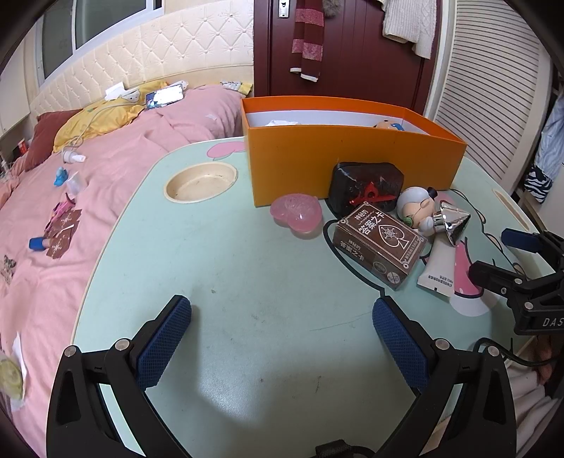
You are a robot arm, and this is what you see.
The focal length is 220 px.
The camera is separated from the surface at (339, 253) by 14 cm.
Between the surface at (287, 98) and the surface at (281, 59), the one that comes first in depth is the surface at (287, 98).
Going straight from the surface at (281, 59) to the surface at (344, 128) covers 84 cm.
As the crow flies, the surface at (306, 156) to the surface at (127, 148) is 48 cm.
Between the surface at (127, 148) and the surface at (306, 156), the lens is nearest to the surface at (306, 156).
